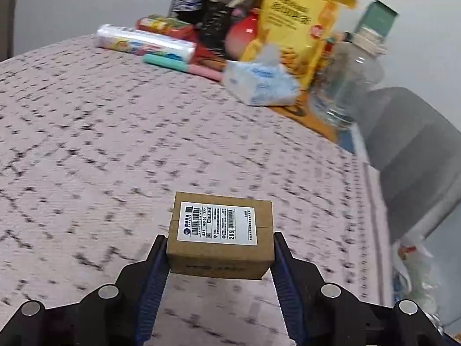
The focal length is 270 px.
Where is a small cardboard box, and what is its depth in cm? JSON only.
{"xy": [219, 237], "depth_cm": 11.2}
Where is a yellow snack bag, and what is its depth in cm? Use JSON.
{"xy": [300, 8], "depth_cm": 53.7}
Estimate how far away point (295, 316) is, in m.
0.073
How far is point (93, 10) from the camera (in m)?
1.001
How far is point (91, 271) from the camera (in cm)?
17.7
